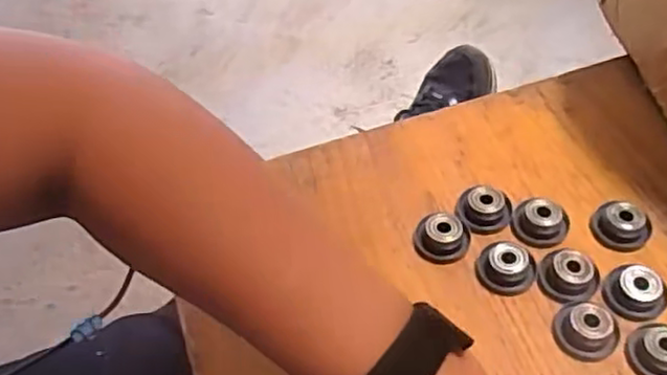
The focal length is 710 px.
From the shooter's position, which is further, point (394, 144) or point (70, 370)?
point (70, 370)

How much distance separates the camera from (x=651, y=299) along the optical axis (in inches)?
15.64

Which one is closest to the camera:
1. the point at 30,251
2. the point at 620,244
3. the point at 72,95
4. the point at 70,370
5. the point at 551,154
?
the point at 72,95

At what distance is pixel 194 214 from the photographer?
0.27m

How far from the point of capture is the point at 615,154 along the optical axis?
47.9 cm

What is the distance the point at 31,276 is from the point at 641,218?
0.89 m

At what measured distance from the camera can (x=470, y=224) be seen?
44.0 cm

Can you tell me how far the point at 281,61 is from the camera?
51.10 inches

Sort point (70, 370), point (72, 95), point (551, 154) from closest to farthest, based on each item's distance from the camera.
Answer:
1. point (72, 95)
2. point (551, 154)
3. point (70, 370)

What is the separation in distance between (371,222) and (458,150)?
83mm

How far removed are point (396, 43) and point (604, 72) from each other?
798 mm

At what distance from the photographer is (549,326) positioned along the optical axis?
1.324ft

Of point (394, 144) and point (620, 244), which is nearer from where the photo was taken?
point (620, 244)

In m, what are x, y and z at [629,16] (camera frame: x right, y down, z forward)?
(0.212, -0.123, 0.513)

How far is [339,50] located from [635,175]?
0.88 metres

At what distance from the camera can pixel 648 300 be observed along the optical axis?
1.304ft

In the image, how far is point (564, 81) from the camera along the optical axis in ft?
1.71

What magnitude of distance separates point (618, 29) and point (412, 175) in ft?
0.66

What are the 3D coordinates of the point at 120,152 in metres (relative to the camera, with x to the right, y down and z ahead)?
(-0.082, -0.014, 0.269)

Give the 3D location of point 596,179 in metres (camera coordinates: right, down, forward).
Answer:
(0.169, -0.005, 0.464)

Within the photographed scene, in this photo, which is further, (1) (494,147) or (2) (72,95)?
(1) (494,147)

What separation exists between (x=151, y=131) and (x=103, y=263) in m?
0.85

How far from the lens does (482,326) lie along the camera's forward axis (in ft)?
1.32
